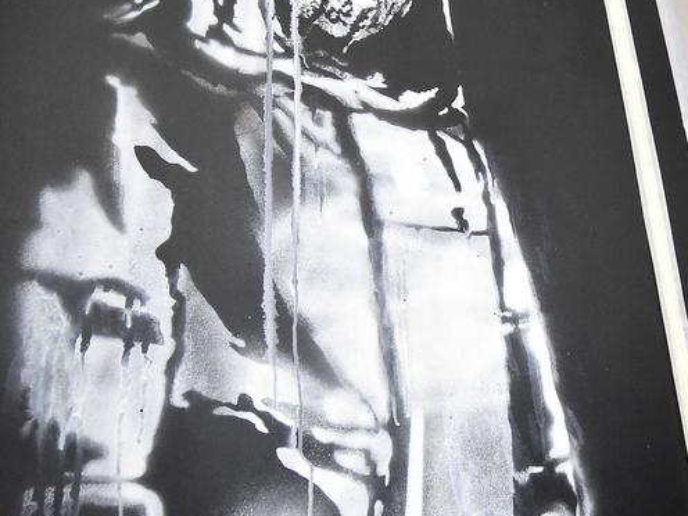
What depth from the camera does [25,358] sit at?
0.51 metres

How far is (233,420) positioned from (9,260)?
18 cm

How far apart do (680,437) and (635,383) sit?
6 cm

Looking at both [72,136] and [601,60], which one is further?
[601,60]

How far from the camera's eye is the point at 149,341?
0.53m

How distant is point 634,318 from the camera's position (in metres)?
0.62

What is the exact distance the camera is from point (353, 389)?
548mm

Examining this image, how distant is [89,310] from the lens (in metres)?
0.52

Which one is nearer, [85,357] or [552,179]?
[85,357]

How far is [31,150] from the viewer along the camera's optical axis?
55 centimetres

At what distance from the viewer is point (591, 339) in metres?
0.61

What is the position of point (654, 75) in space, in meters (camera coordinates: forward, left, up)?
(0.72, -0.32, 0.19)

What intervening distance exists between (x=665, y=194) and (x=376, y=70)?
0.97 ft

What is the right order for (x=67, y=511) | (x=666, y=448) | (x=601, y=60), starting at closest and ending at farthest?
1. (x=67, y=511)
2. (x=666, y=448)
3. (x=601, y=60)

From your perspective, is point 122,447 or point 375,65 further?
point 375,65

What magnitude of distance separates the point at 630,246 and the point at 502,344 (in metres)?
0.17

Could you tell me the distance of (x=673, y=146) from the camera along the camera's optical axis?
2.26ft

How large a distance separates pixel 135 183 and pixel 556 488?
385mm

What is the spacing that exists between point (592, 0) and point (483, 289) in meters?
0.36

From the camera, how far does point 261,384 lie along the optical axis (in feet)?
1.75

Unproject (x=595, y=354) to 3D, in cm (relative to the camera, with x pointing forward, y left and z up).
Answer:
(60, -22, -8)

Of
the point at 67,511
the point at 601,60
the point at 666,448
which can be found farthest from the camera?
the point at 601,60

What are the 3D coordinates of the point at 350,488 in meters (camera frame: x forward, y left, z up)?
(0.52, -0.01, -0.16)
